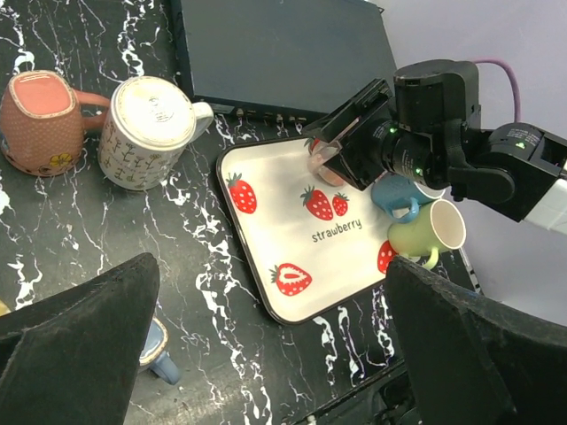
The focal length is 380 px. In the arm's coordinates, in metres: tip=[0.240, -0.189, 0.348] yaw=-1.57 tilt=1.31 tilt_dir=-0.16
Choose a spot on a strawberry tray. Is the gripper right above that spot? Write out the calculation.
Strawberry tray: pixel (311, 225)
Where the gripper would land: (118, 331)
Error right in the picture ≈ 0.256 m
Error up in the picture ≈ 0.168 m
Picture right, in the arm's axes = (cos(yaw), sin(yaw)) = (cos(-1.57), sin(-1.57)) = (0.001, -1.000)
Picture up, in the arm's axes = (-sin(yaw), cos(yaw)) = (1.000, 0.001)
Move = error right × picture right + error up × picture up = 0.256 × (0.001, -1.000) + 0.168 × (1.000, 0.001) = (0.168, -0.256) m
Goal = tip + move = (0.240, -0.189) + (0.168, -0.256) = (0.408, -0.445) m
Length of the move = √(0.168² + (-0.256)²) = 0.306 m
Lined up (within 0.02 m)? 0.306 ≥ 0.02, so no
